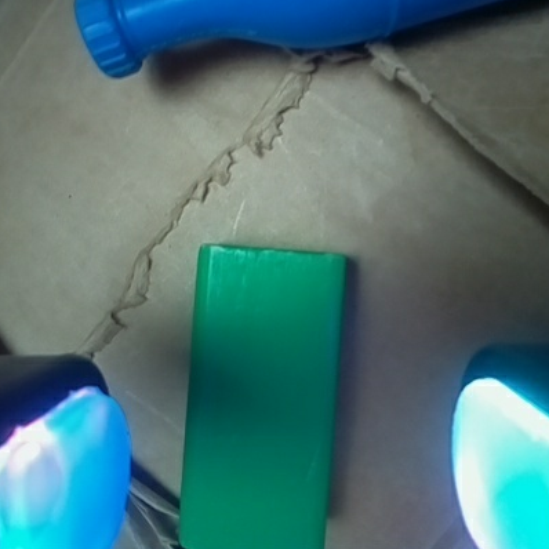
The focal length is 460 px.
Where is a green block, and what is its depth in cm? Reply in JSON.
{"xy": [266, 320], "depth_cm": 9.0}
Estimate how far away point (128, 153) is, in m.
0.110
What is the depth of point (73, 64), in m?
0.113
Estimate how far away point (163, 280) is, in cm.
10.8
